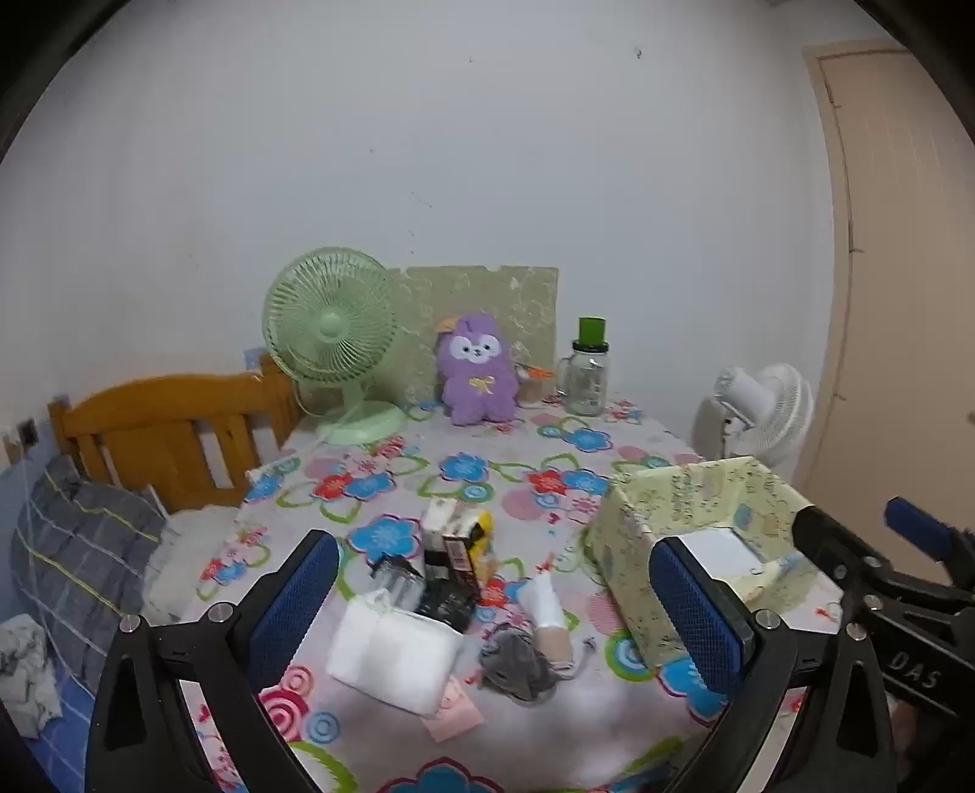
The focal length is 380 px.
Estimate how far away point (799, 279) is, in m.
0.83
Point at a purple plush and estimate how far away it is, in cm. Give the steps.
Pixel: (475, 367)
Opposite edges: (442, 374), (511, 363)
Apparent size = sqrt((511 - 442)^2 + (374 - 363)^2) = 70 px
Real size ≈ 13.0 cm
Distance from the camera = focal length * real size / apparent size = 380 * 13.0 / 70 = 70.6 cm
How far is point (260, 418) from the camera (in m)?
0.72
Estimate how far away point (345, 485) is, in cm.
49.5
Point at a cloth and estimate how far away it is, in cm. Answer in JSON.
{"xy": [617, 728], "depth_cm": 19.2}
